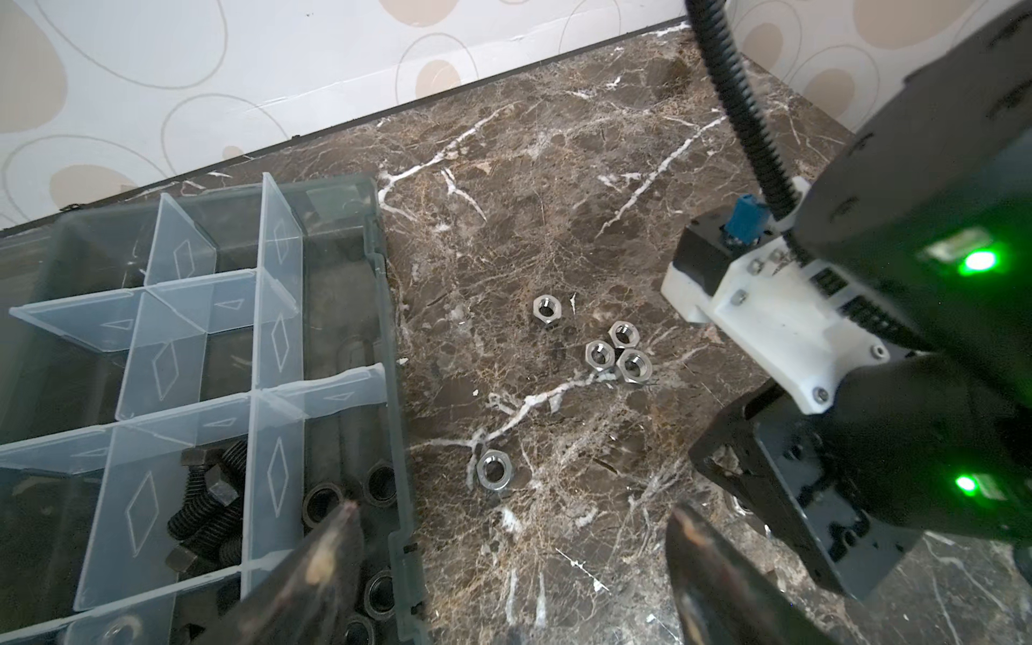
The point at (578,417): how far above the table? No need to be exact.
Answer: 0 cm.
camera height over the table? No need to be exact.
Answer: 24 cm.
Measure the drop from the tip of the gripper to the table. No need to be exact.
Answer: 14 cm.
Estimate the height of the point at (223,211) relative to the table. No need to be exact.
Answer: 4 cm.
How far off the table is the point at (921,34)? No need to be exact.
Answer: 6 cm.
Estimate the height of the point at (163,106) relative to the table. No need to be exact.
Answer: 3 cm.
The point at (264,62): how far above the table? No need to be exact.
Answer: 4 cm.
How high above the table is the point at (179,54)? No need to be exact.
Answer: 6 cm.
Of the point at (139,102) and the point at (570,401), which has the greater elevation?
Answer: The point at (139,102).
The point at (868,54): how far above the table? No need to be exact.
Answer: 3 cm.
